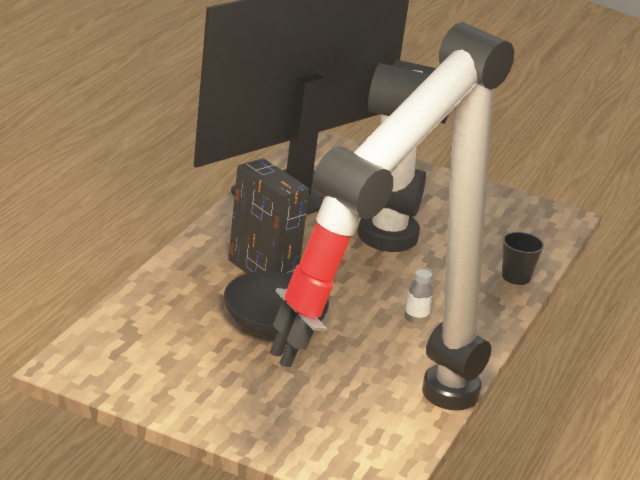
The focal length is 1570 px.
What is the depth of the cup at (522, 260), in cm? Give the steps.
Actual size ≈ 10.7 cm
Endpoints: (521, 284), (524, 232)
Size in pixels = √((524 − 521)² + (284 − 232)²) = 52 px
Depth = focal length × actual size ÷ size in pixels = 1570 × 10.7 ÷ 52 = 323.1 cm
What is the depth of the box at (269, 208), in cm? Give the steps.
Actual size ≈ 19.9 cm
Endpoints: (264, 270), (274, 165)
Size in pixels = √((274 − 264)² + (270 − 165)²) = 105 px
Depth = focal length × actual size ÷ size in pixels = 1570 × 19.9 ÷ 105 = 297.6 cm
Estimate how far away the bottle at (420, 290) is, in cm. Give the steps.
Actual size ≈ 10.5 cm
Endpoints: (415, 323), (424, 270)
Size in pixels = √((424 − 415)² + (323 − 270)²) = 54 px
Depth = focal length × actual size ÷ size in pixels = 1570 × 10.5 ÷ 54 = 305.3 cm
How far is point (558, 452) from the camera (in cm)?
379.6
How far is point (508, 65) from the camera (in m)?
2.352
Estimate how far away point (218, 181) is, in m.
4.802
